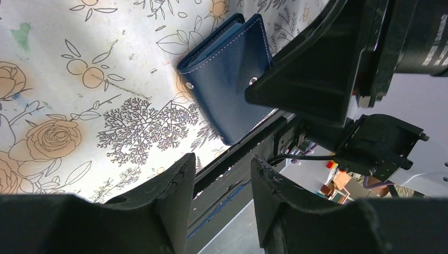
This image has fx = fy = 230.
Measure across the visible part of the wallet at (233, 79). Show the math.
Actual size ≈ 8.0 cm
Edge pixels: (199, 105), (270, 53)
Size in pixels = √((270 - 199)² + (105 - 53)²) = 88 px
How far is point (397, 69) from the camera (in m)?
0.156
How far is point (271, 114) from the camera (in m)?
0.314
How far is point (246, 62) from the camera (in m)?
0.194
